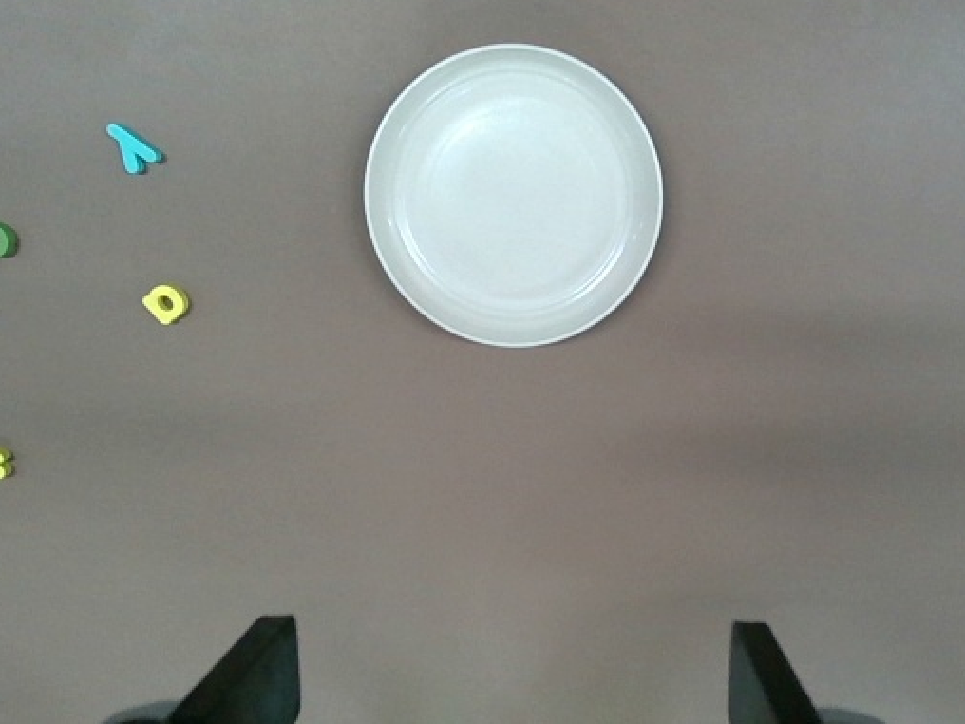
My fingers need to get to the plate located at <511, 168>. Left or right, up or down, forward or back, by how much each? 2 centimetres to the left, 16 centimetres up, 36 centimetres forward.
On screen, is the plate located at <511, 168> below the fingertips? No.
